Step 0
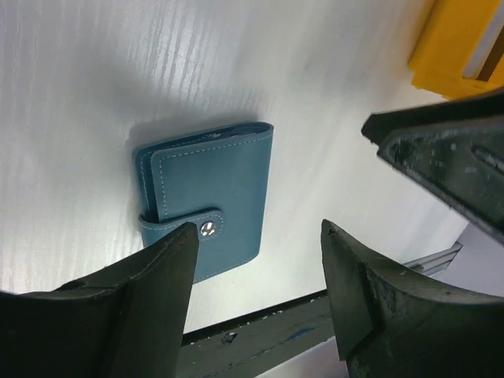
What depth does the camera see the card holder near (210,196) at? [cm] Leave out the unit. 17.3
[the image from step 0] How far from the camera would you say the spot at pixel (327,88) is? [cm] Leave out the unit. 20.4
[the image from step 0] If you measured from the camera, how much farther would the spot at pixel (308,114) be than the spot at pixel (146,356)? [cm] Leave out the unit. 12.3
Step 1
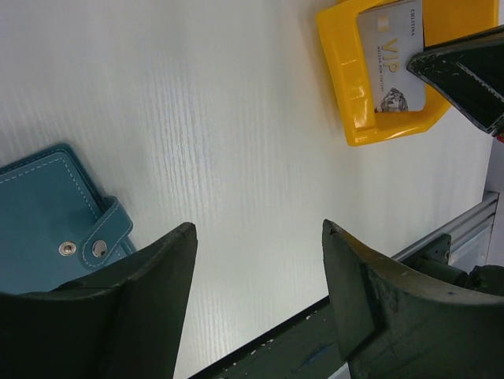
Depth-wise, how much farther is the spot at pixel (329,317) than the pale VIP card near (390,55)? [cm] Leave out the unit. 12.1
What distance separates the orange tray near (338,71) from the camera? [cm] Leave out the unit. 25.5
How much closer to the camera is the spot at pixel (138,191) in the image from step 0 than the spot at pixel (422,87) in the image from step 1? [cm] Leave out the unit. 9.3
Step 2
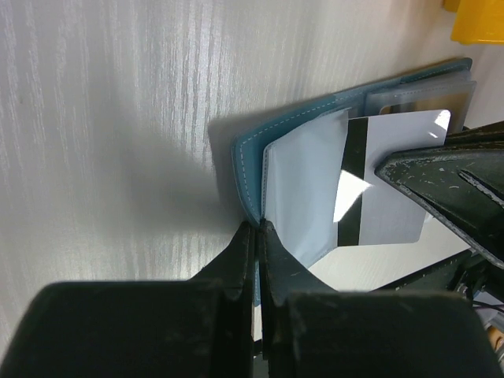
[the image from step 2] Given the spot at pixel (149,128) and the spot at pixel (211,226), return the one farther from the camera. spot at pixel (211,226)
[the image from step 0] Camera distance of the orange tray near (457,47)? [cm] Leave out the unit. 21.9
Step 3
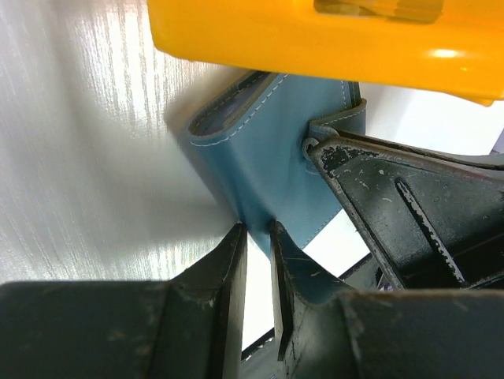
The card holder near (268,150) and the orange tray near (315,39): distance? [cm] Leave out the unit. 6.3
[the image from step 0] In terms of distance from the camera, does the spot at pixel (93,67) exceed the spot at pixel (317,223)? no
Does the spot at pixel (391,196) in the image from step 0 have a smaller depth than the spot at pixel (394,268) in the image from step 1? no
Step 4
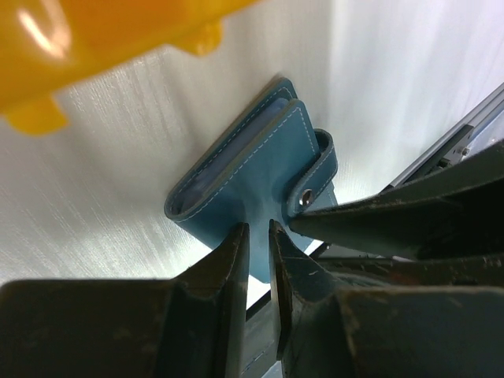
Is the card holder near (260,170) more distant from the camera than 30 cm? no
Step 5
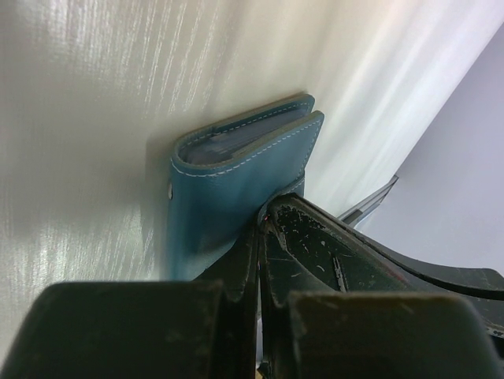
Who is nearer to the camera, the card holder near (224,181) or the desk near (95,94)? desk
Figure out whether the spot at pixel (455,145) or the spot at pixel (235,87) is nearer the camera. spot at pixel (235,87)
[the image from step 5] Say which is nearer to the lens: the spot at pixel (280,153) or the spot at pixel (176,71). spot at pixel (176,71)
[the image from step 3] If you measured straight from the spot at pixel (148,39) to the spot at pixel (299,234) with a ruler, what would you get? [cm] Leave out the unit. 12.5
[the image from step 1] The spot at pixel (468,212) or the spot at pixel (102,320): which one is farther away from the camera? spot at pixel (468,212)
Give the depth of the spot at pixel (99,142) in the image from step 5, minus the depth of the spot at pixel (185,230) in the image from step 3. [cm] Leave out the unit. -5.8
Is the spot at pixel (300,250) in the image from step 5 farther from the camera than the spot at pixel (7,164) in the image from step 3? yes
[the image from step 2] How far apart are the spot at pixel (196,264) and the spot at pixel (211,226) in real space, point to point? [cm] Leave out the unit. 2.1
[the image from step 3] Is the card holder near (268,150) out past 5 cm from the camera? yes
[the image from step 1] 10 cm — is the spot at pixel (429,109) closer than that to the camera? no
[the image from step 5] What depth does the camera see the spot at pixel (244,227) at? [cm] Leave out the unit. 13.3
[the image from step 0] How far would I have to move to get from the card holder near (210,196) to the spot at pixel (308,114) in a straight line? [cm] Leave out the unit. 8.8
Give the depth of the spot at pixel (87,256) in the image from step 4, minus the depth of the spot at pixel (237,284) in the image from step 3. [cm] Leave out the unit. 2.8
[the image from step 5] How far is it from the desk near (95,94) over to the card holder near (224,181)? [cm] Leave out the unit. 4.4
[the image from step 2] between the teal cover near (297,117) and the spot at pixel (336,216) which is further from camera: spot at pixel (336,216)
